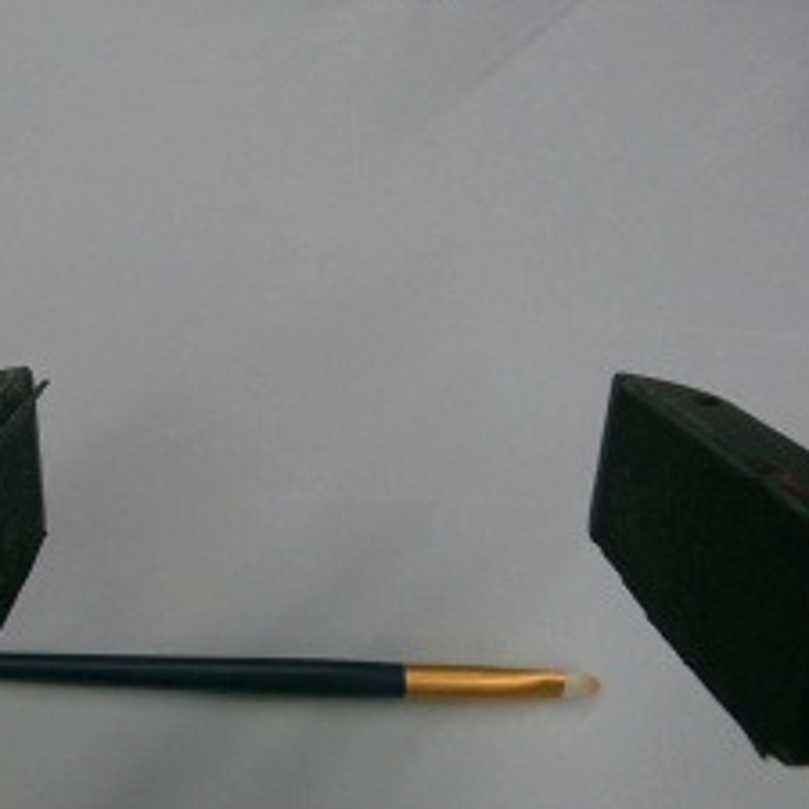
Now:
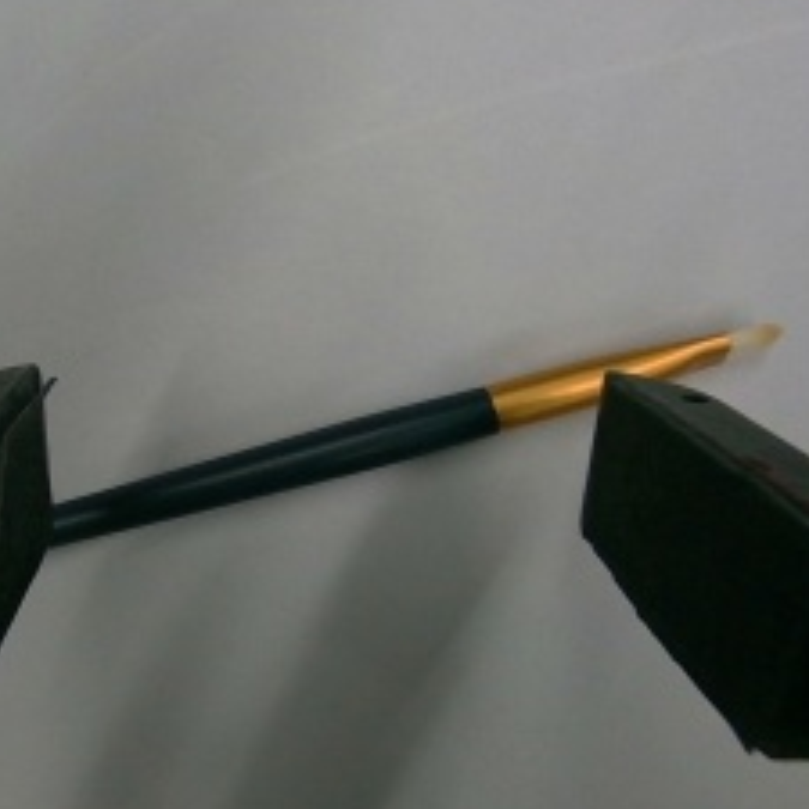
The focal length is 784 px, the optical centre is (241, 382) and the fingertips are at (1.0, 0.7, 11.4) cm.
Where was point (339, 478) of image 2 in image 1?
[271, 697]
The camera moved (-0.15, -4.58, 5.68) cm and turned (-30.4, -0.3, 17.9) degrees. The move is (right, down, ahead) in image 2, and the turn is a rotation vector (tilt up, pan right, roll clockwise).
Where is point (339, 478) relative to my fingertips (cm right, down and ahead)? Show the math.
In image 1: (271, 697)
Lens distortion: small
With the camera's turn undone = (271, 697) rotated by (30.4, 0.3, -17.9) degrees = (300, 248)
Shift in y = 248 - 478 = -230 px
Pixels from centre = 248 - 382 = -134 px
Depth = (focal length * move down - pixels from centre * move ahead) / shift = (784 * (-4.58) - (-134) * 5.68) / (-230) = (-3590.72 - (-761.12)) / (-230) = -2829.6 / (-230) = 12.3 cm
Right of the camera = (x - centre x) * depth / focal length = (339 - 241) * 12.3 / 784 = 1.5 cm
Down from the camera = (y - centre y) * depth / focal length = (478 - 382) * 12.3 / 784 = 1.5 cm
From the fingertips = (right, down, depth) - fingertips = (1.5, 1.5, 12.3) - (1.0, 0.7, 11.4) = (0.5, 0.8, 0.9) cm
Would closing now pinch that exact spot? maybe
